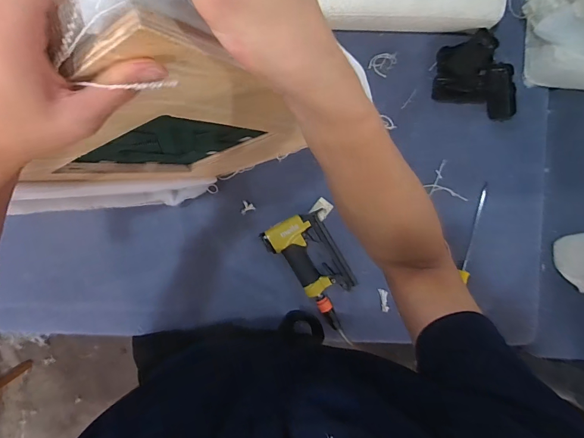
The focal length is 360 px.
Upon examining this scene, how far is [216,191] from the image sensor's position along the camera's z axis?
0.760 meters

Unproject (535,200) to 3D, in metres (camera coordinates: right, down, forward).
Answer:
(0.523, -0.039, 0.804)

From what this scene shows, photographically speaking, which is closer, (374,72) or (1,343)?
(374,72)

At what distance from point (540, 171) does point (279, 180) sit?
0.561 meters

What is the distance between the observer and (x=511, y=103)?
770 millimetres

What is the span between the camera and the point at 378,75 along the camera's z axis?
78.3 centimetres

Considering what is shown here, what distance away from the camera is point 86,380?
5.016 ft

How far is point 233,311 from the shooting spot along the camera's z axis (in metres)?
0.770

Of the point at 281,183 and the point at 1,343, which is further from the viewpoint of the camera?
the point at 1,343

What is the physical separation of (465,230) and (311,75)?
0.708 meters

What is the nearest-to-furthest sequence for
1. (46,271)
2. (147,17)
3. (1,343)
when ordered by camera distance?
(147,17) → (46,271) → (1,343)

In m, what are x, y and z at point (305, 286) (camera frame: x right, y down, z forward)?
(0.027, 0.143, 0.754)

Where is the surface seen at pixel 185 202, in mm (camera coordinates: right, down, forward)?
(-231, -35, 755)

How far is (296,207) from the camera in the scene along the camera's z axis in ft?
2.467

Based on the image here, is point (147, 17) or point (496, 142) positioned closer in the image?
point (147, 17)

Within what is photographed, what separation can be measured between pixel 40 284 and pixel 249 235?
0.466 meters

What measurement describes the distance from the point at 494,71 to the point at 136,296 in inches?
35.05

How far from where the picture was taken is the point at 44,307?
73.9 cm

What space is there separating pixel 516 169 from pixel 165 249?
30.47 inches

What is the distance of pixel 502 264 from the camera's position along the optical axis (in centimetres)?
79.9

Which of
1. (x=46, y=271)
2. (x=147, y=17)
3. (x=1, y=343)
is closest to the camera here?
(x=147, y=17)

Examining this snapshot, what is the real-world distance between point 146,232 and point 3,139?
551 millimetres

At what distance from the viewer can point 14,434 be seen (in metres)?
1.533
